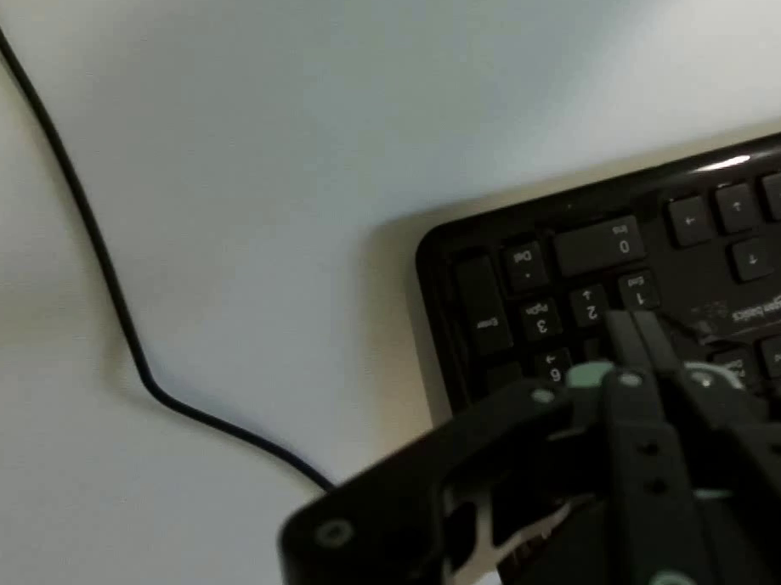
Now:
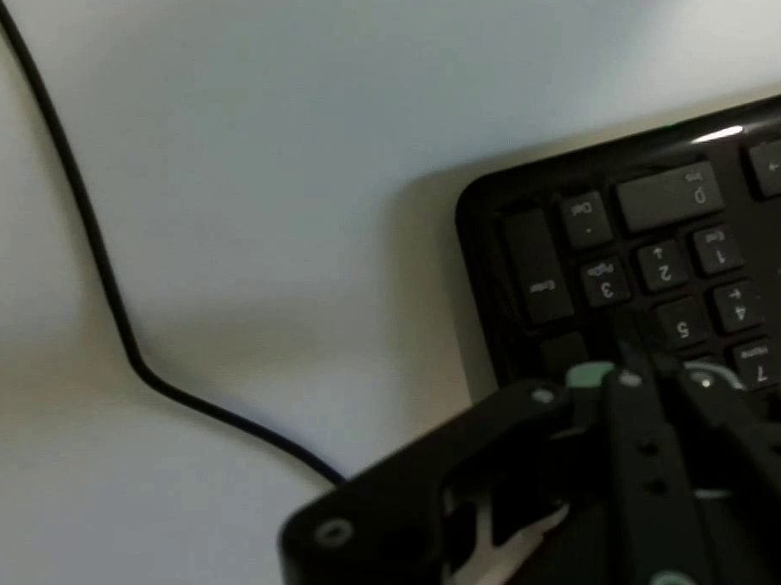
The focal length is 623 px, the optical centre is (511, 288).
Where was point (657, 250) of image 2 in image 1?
[586, 293]
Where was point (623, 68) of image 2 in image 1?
[566, 126]
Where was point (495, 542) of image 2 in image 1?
on the gripper
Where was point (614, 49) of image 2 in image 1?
[558, 109]
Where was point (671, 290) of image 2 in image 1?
[598, 326]
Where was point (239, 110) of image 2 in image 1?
[230, 165]
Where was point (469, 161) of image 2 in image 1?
[430, 209]
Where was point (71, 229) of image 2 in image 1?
[89, 268]
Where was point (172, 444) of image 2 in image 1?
[179, 449]
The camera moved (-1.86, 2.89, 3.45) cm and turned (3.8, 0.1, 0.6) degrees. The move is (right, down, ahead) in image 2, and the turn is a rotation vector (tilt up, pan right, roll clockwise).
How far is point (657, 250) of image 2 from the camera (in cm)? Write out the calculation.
Match in image 1: (586, 293)
Lens distortion: small
Corrected for the turn = (586, 293) rotated by (-3.8, -0.1, -0.6) degrees = (585, 334)
Disparity in y = 334 - 250 = 84 px
Pixels from centre = 334 - 288 = 46 px
Depth = (focal length * move down - pixels from centre * move ahead) / disparity = (623 * 2.89 - 46 * 3.45) / 84 = (1800.47 - 158.7) / 84 = 1641.77 / 84 = 19.5 cm
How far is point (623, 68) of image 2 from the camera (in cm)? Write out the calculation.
Match in image 1: (566, 126)
Lens distortion: small
Corrected for the turn = (566, 126) rotated by (-3.8, -0.1, -0.6) degrees = (563, 169)
Disparity in y = 169 - 68 = 101 px
Pixels from centre = 169 - 288 = -119 px
Depth = (focal length * move down - pixels from centre * move ahead) / disparity = (623 * 2.89 - (-119) * 3.45) / 101 = (1800.47 - (-410.55)) / 101 = 2211.02 / 101 = 21.9 cm
